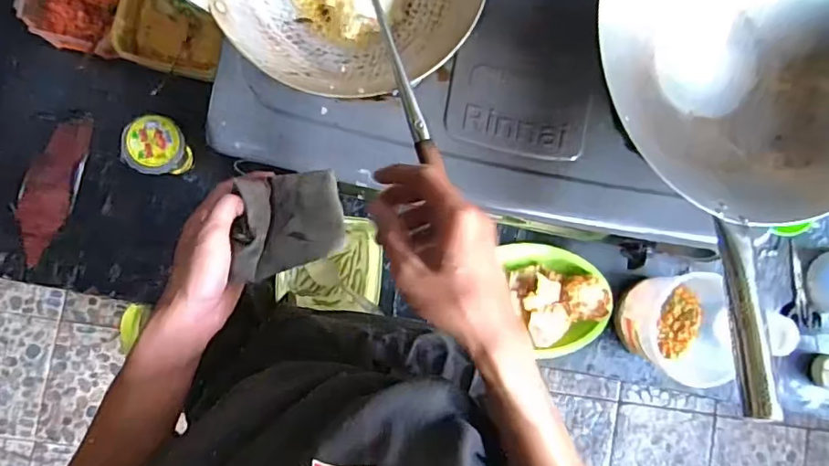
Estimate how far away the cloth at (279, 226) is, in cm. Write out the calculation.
Edge pixels: (231, 229), (345, 229)
Real span ≈ 10.1 cm
Apparent span = 345 - 231 = 114 px
Focal length ≈ 540 px
Distance from the camera = focal length * real span / apparent span = 540 * 10.1 / 114 = 47.8 cm
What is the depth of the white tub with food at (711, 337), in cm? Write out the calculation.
Edge pixels: (616, 329), (729, 330)
Real span ≈ 16.1 cm
Apparent span = sqrt((729 - 616)^2 + (330 - 329)^2) = 113 px
Distance from the camera = focal length * real span / apparent span = 540 * 16.1 / 113 = 76.9 cm
